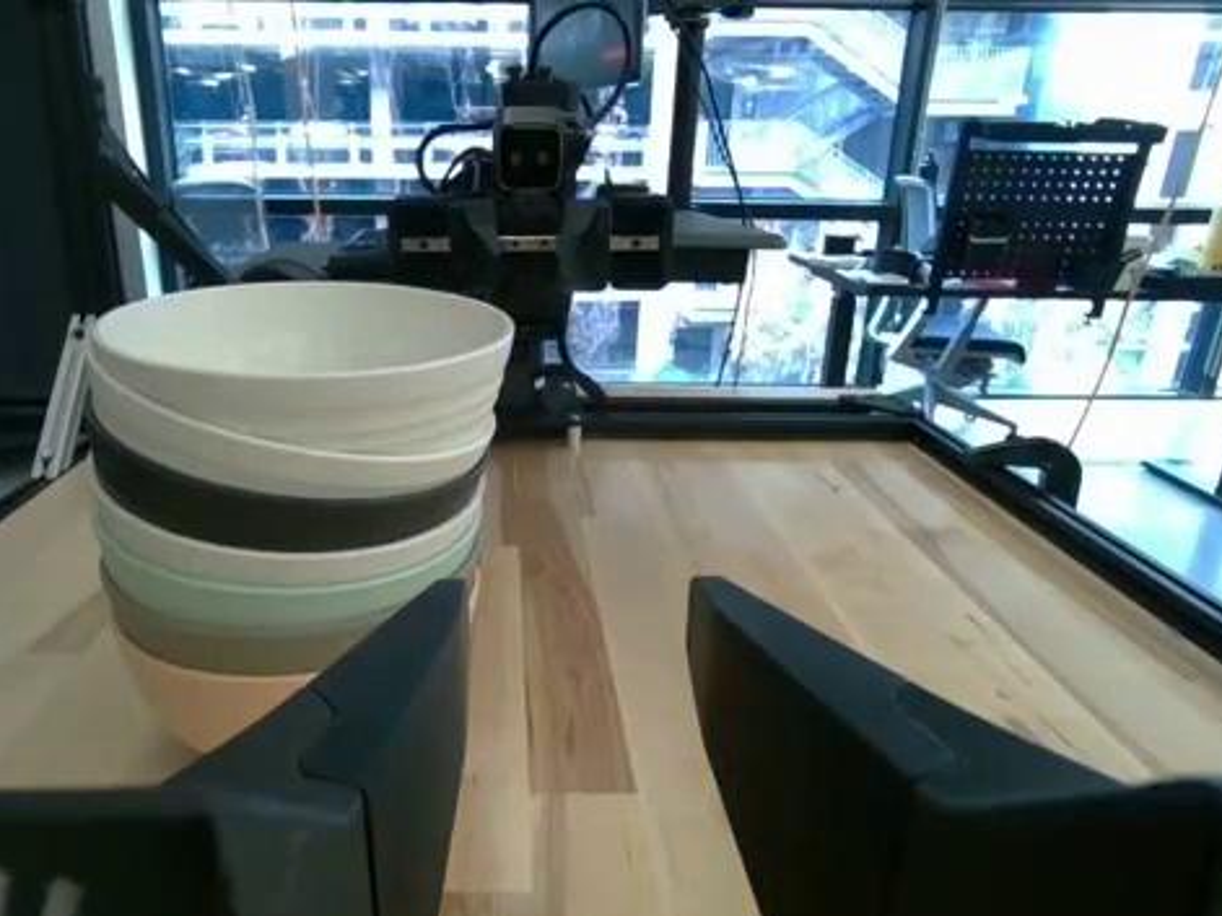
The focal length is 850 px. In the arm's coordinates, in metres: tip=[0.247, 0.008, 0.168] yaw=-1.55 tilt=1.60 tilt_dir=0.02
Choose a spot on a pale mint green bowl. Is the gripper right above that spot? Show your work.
Pale mint green bowl: at (208, 600)
Spot straight below the gripper: below the picture
Offset right in the picture ~ -0.107 m
Offset up in the picture ~ 0.154 m
Picture right, in the arm's axes = (cos(yaw), sin(yaw)) = (cos(-1.55), sin(-1.55)) = (0.021, -1.000)
Picture up, in the arm's axes = (-sin(yaw), cos(yaw)) = (1.000, 0.021)
Move = offset right * picture right + offset up * picture up = -0.107 * (0.021, -1.000) + 0.154 * (1.000, 0.021) = (0.152, 0.110) m
New position = tip + move = (0.247, 0.008) + (0.152, 0.110) = (0.399, 0.118) m
Length of the move = sqrt(0.152**2 + 0.110**2) = 0.188 m
Lined up (within 0.02 m)? 0.188 >= 0.02, so no
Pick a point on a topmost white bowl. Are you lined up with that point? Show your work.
Topmost white bowl: at (346, 398)
Spot straight below the gripper: below the picture
Offset right in the picture ~ -0.058 m
Offset up in the picture ~ 0.149 m
Picture right, in the arm's axes = (cos(yaw), sin(yaw)) = (cos(-1.55), sin(-1.55)) = (0.021, -1.000)
Picture up, in the arm's axes = (-sin(yaw), cos(yaw)) = (1.000, 0.021)
Move = offset right * picture right + offset up * picture up = -0.058 * (0.021, -1.000) + 0.149 * (1.000, 0.021) = (0.148, 0.061) m
New position = tip + move = (0.247, 0.008) + (0.148, 0.061) = (0.395, 0.069) m
Length of the move = sqrt(0.148**2 + 0.061**2) = 0.160 m
Lined up (within 0.02 m)? 0.160 >= 0.02, so no
